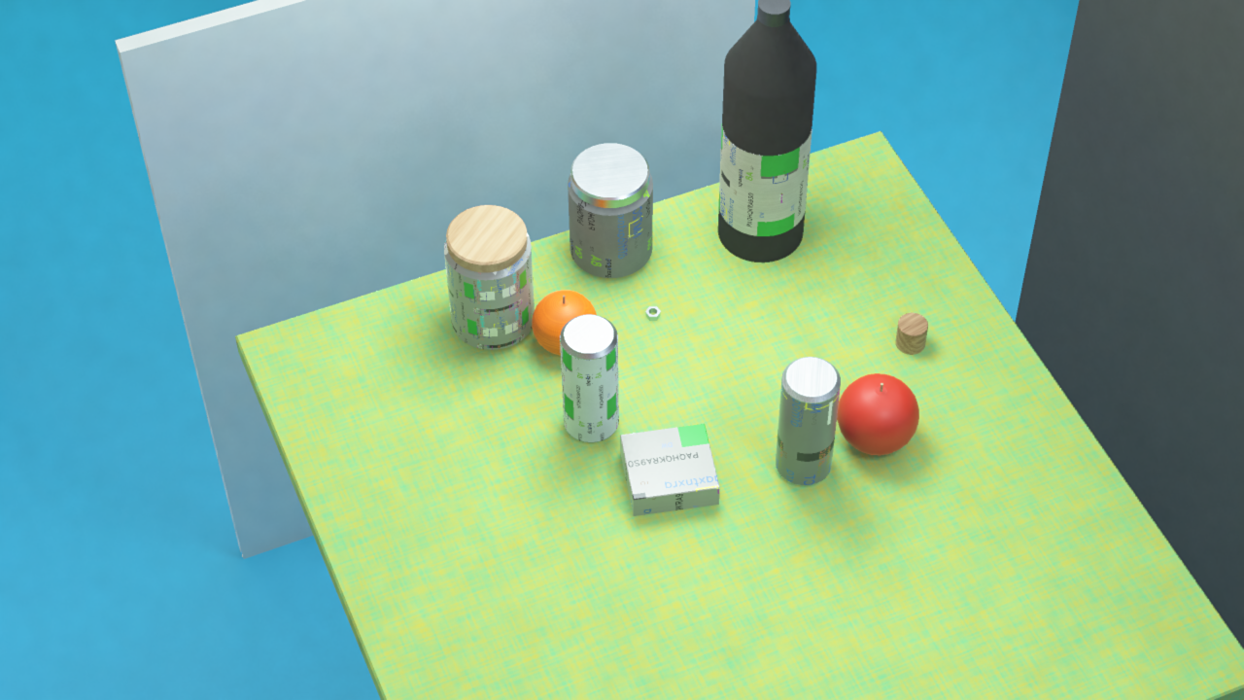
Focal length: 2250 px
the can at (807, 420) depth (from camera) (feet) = 6.7
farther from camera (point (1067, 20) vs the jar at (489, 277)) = point (1067, 20)
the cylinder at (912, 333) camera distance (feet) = 7.2
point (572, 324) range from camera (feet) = 6.8
